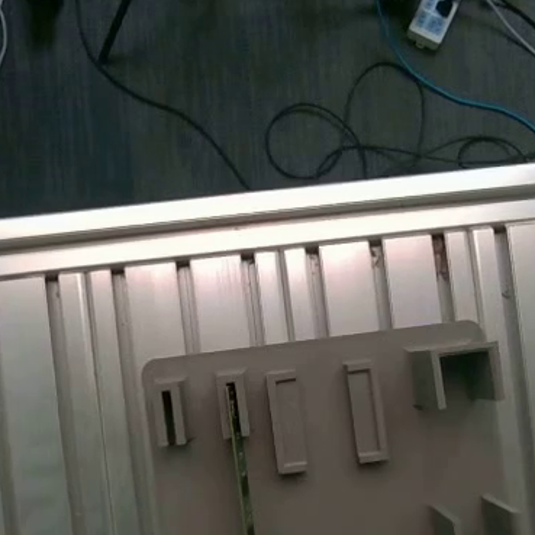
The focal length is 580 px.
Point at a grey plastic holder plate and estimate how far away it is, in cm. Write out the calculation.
Position in the image: (351, 464)
Edges: (162, 534), (504, 491)
Size in the image = sqrt((504 - 162)**2 + (534 - 491)**2) = 345 px
Real size ~ 20.8 cm
Distance = focal length * real size / size in the image = 580 * 20.8 / 345 = 35.0 cm
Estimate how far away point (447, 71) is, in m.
1.222
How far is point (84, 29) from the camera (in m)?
1.189
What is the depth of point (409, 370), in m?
0.347
